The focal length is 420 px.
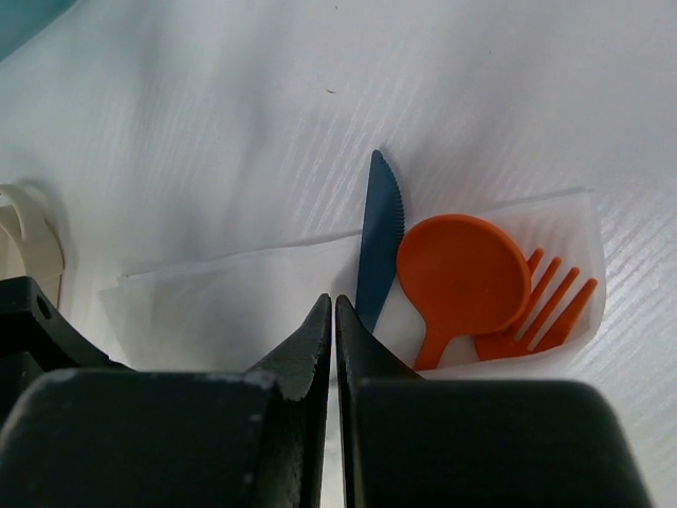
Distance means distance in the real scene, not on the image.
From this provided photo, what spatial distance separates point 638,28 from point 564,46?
0.65 inches

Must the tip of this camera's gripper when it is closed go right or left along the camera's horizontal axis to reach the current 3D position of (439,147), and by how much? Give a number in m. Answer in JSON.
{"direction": "right", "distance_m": 0.034}

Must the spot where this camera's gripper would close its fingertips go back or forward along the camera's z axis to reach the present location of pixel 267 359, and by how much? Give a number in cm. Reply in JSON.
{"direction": "back", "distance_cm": 6.0}

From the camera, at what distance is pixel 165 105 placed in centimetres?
16.1

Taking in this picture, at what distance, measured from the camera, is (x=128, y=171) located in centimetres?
17.7

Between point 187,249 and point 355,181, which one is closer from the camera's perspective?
point 355,181

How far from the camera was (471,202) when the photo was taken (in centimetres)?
13.0

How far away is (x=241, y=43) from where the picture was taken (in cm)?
14.3

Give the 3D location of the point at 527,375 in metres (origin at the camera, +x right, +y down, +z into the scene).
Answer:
(0.062, 0.040, 0.136)

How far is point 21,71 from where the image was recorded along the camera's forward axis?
0.605 feet

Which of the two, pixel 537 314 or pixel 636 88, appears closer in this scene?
pixel 636 88

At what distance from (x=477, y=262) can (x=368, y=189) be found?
0.140 ft

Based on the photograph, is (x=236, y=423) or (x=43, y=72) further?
(x=43, y=72)

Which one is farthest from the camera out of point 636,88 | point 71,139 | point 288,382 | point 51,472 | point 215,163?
point 71,139

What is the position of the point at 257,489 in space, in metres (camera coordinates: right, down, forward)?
(-0.007, 0.020, 0.035)

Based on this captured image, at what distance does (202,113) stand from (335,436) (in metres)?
0.140

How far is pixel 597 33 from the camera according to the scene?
0.107 m

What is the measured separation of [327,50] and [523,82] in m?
0.061

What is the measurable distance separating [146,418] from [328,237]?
4.77 inches

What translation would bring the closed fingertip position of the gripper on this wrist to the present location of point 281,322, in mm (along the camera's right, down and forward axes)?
(-21, 10, 20)

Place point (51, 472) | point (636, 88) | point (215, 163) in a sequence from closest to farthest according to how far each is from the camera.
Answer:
point (51, 472) < point (636, 88) < point (215, 163)

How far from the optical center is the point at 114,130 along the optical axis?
174mm

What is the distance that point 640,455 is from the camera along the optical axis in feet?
0.435

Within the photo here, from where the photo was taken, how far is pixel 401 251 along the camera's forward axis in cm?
13.7

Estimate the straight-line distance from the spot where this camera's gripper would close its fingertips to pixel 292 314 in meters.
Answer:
0.025

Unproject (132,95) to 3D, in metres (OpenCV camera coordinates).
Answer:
(-0.084, -0.064, 0.166)

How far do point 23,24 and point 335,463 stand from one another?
0.214 m
